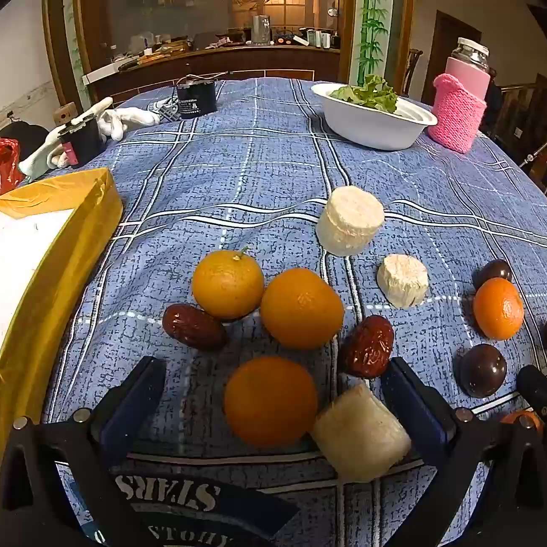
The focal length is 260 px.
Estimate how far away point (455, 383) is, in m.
0.101
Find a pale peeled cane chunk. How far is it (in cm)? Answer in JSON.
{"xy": [361, 434], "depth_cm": 7.3}
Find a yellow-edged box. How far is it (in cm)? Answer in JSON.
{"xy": [51, 269], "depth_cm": 10.3}
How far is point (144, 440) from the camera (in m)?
0.086
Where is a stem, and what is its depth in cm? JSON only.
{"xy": [240, 254], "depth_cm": 11.7}
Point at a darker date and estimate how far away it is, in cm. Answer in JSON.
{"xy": [193, 326], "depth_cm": 10.6}
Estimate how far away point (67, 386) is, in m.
0.095
